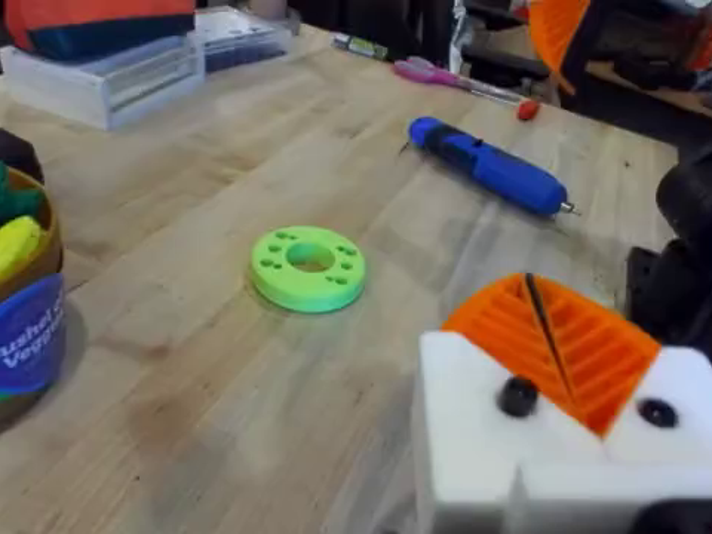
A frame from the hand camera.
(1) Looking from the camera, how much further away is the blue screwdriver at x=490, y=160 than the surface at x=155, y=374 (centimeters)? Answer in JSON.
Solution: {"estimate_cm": 24.2}
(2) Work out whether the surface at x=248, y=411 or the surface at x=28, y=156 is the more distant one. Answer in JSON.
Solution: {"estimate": "surface at x=28, y=156"}
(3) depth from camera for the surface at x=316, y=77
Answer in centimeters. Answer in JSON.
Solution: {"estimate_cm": 78.7}
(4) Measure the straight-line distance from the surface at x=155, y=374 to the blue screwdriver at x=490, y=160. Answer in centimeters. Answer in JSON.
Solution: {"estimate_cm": 40.5}
